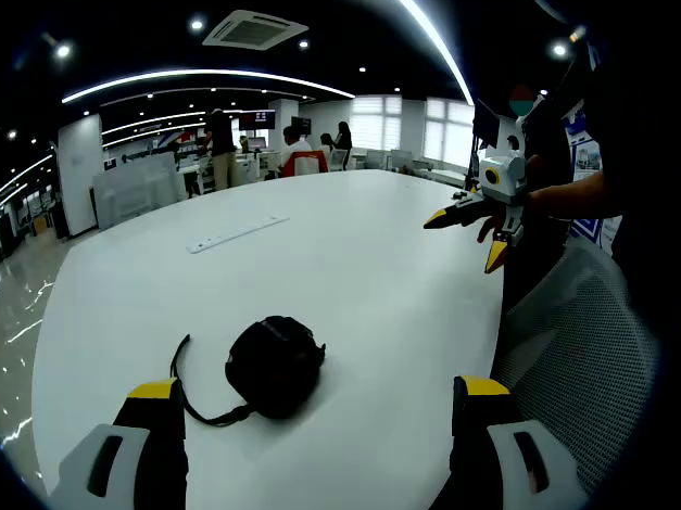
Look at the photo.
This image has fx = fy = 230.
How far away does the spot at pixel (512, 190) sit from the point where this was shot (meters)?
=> About 0.26 m.
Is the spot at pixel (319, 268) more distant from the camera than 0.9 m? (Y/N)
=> N.
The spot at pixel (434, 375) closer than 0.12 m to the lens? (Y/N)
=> N.
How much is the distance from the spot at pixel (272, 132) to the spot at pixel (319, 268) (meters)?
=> About 7.10 m.
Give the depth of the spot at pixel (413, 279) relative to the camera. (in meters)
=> About 0.40 m.
